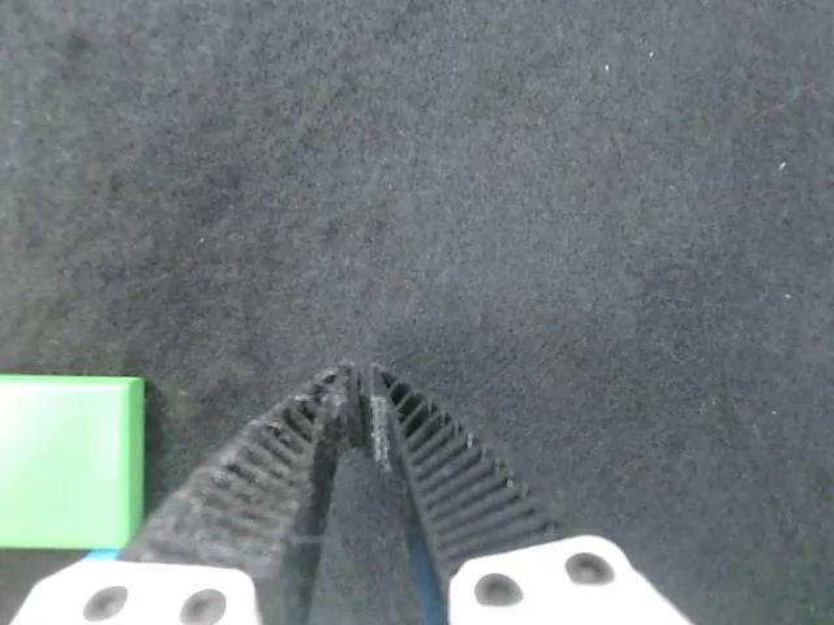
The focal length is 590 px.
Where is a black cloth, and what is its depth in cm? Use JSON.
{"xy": [551, 208], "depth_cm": 13.6}
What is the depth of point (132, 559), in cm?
7.8
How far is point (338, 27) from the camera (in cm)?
13.3
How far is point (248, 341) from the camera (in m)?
0.134
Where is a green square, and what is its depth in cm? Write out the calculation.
Location: (71, 430)
Endpoints: (71, 376), (71, 547)
Apparent size = 547 - 376 = 171 px
Physical size ~ 3.4 cm
Depth = focal length * physical size / apparent size = 590 * 3.4 / 171 = 11.7 cm
